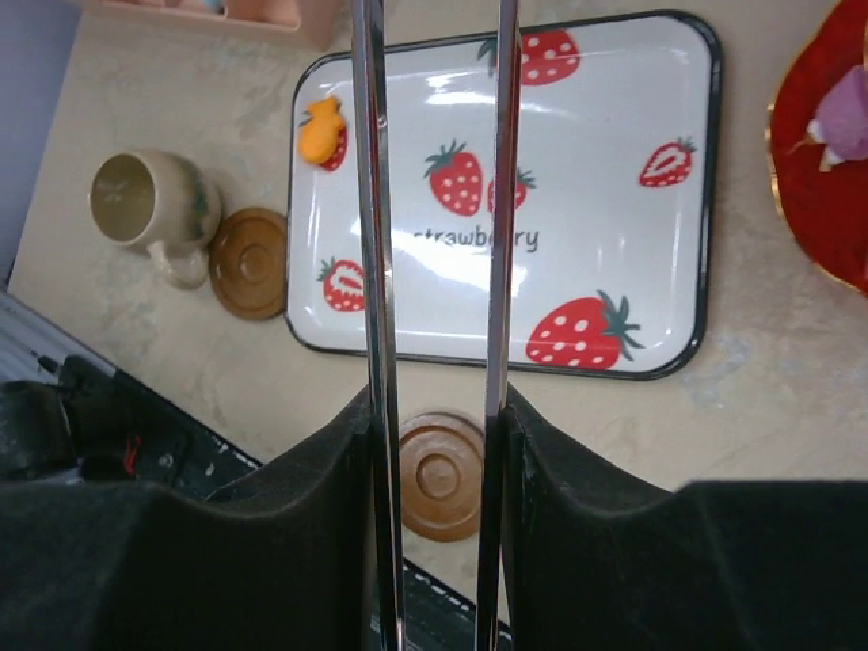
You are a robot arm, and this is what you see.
Give the depth of the pale purple toy sweet at (x=842, y=115) relative to the camera.
[A] 153 mm
[B] 314 mm
B
From the wrist camera, does the pale purple toy sweet at (x=842, y=115) show up left or right of the gripper?
[A] right
[B] left
A
